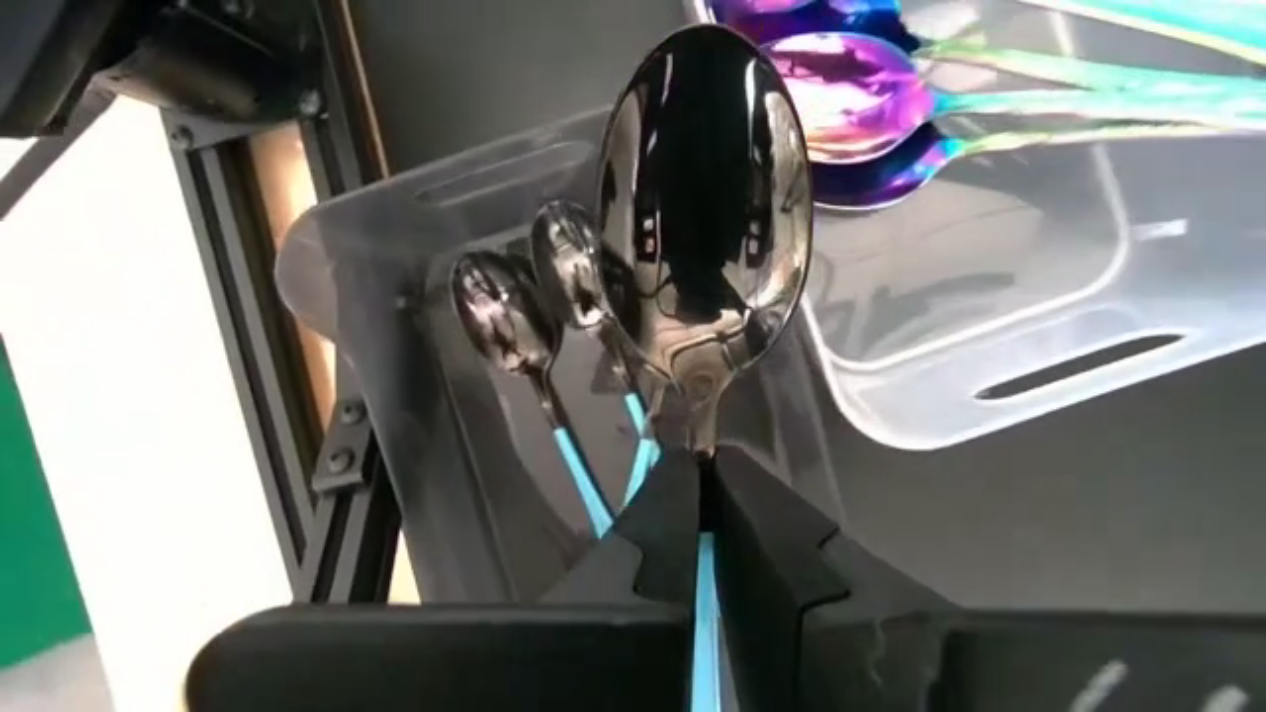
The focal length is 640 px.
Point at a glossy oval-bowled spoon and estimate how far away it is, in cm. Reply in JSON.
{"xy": [705, 204], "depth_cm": 10.2}
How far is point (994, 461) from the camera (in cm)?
25.0
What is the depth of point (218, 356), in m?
0.269
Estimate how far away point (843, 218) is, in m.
0.244
